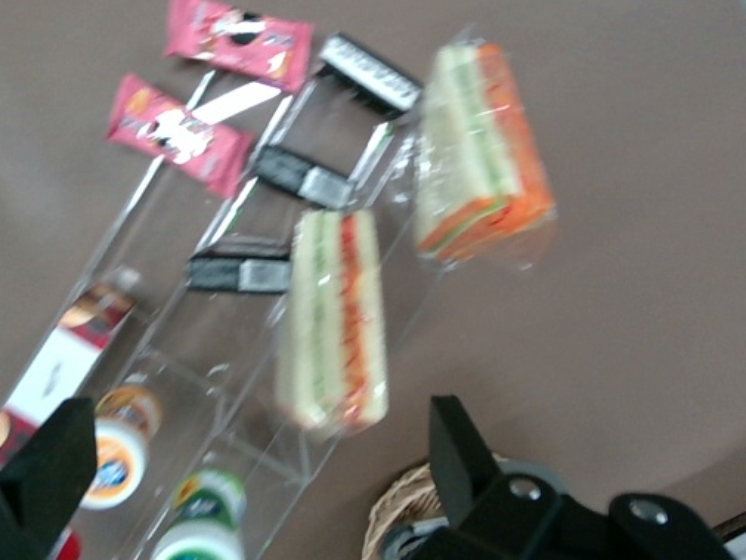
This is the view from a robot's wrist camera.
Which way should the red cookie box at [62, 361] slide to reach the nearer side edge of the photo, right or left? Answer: left
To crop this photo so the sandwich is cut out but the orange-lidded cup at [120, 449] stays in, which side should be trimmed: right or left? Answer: right
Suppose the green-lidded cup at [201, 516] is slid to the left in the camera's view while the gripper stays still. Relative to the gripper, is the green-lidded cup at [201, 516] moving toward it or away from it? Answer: away from it
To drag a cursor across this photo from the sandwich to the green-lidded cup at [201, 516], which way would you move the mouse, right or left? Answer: left
